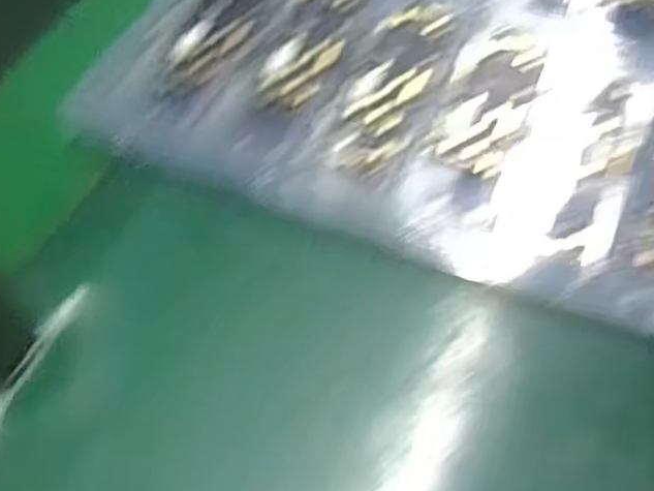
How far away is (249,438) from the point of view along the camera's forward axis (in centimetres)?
45.3

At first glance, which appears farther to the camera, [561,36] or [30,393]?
[561,36]

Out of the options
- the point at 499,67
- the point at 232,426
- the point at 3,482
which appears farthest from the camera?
the point at 499,67

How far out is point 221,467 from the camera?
44.9 cm

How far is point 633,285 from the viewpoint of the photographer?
442mm

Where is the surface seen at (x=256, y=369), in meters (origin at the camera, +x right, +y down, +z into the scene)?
(-0.041, 0.073, 0.462)

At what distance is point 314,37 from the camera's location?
0.55m

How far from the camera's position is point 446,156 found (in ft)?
1.62

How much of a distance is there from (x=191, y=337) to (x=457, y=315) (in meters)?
0.16

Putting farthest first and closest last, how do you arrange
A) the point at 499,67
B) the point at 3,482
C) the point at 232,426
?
the point at 499,67
the point at 232,426
the point at 3,482

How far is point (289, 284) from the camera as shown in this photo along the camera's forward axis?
47.1 centimetres

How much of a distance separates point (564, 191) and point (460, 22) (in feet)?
0.50

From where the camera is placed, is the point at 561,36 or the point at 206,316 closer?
the point at 206,316

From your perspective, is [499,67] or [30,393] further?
[499,67]

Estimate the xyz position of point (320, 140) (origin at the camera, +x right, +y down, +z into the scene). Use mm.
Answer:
(-3, -67, 507)

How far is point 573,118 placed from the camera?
1.656ft

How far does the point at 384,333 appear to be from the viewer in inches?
18.31

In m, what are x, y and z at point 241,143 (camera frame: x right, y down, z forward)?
(-0.055, -0.066, 0.511)

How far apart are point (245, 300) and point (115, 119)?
15.2 centimetres

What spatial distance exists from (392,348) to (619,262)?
0.14 metres

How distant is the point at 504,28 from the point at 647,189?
0.15 m

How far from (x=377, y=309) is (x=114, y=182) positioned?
0.595 ft

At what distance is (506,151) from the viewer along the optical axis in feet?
1.62
